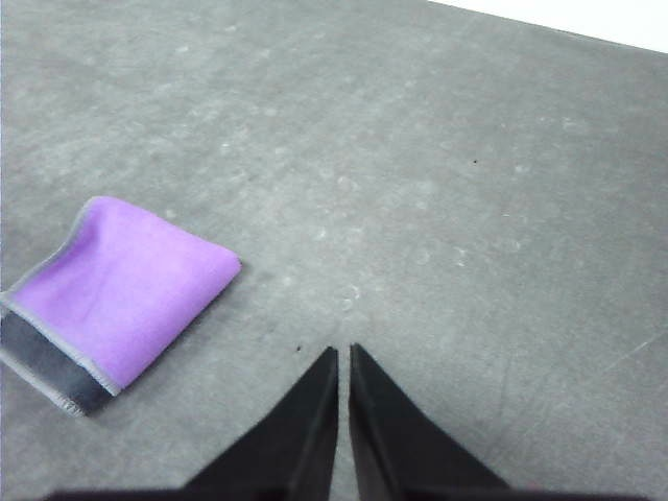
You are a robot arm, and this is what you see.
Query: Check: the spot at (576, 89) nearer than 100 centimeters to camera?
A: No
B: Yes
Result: B
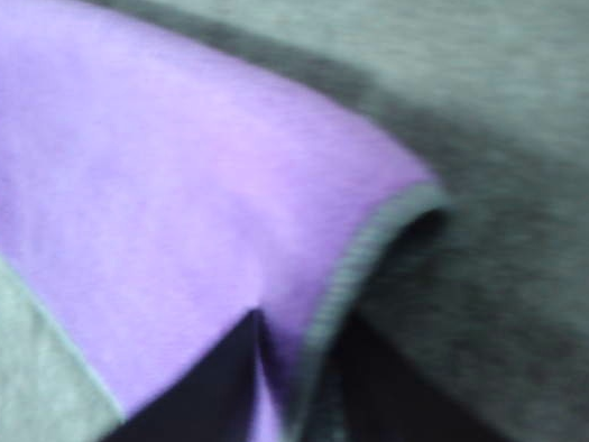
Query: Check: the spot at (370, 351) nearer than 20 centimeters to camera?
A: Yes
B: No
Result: A
